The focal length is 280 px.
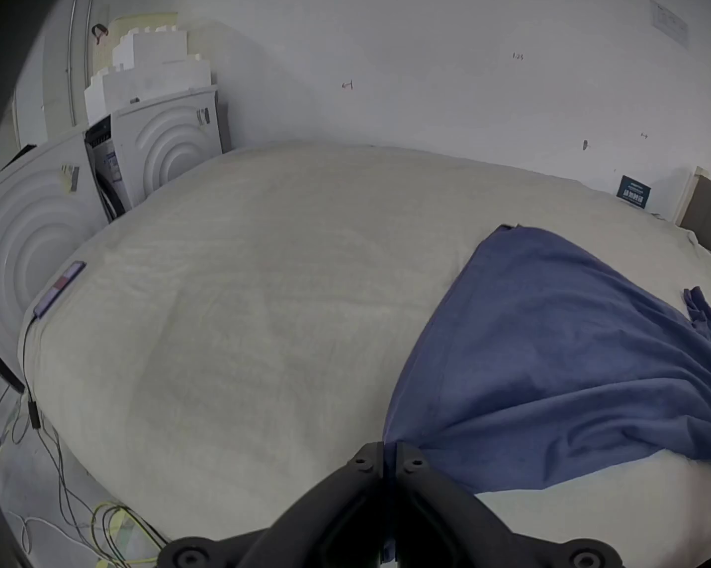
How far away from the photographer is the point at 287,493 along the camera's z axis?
0.153m

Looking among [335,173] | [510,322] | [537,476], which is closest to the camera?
[537,476]

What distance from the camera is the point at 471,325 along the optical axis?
0.826ft

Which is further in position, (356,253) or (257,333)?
(356,253)

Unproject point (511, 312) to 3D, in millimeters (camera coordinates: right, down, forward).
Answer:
(162, 27, 263)

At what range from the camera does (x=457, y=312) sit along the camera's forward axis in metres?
0.265

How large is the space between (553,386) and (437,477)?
19.3 centimetres

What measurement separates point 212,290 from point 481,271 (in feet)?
1.091

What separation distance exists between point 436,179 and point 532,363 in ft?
1.770

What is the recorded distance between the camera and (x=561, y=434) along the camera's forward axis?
154mm

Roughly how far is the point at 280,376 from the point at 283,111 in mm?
1292

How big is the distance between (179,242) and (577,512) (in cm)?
63.5

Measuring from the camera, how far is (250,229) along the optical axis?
45.3 cm

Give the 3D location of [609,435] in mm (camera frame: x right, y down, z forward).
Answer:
(210, 120, 143)

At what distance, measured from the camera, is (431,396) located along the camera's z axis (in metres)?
0.191

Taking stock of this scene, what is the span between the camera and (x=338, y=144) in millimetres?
1039

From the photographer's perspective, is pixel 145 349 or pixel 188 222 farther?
pixel 188 222

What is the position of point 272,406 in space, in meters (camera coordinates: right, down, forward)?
(-0.069, 0.097, 0.208)

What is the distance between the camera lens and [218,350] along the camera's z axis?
0.839 feet

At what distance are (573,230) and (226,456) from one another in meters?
0.668

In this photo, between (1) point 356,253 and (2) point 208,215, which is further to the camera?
(2) point 208,215

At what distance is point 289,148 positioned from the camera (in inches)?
39.72

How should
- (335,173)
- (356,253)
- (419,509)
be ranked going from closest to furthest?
1. (419,509)
2. (356,253)
3. (335,173)
